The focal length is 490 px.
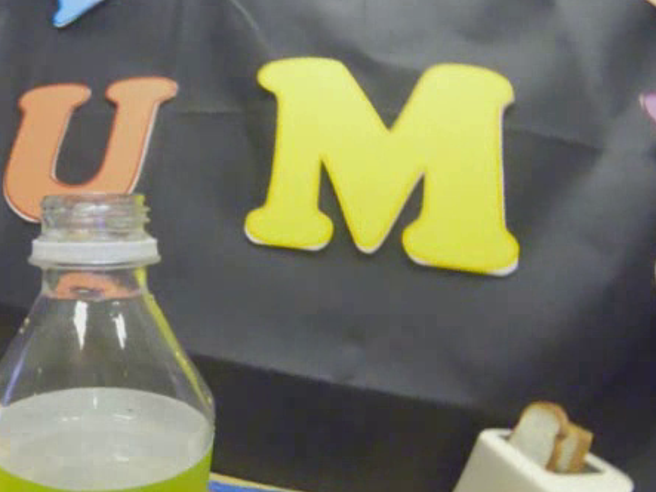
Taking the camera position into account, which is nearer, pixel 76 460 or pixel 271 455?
pixel 76 460

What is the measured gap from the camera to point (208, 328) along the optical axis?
0.588 metres

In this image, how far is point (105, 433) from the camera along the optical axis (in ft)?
0.274

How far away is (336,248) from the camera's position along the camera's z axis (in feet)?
1.968

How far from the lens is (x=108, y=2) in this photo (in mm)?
791

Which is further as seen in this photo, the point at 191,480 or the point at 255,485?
the point at 255,485

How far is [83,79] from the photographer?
2.421 ft

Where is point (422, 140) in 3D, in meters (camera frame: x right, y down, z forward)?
(0.137, -0.155, 0.620)

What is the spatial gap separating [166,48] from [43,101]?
261 millimetres

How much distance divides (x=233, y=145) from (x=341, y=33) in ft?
0.904

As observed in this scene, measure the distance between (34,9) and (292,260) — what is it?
898 millimetres

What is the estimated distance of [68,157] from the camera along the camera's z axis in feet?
2.273

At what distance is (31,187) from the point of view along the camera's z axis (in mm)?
678

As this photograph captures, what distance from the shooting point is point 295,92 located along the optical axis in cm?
66.5

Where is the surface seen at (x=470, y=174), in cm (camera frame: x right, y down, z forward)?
(19.3, -10.3, 59.8)

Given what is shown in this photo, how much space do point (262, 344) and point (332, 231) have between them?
0.593ft

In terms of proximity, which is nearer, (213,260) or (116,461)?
(116,461)
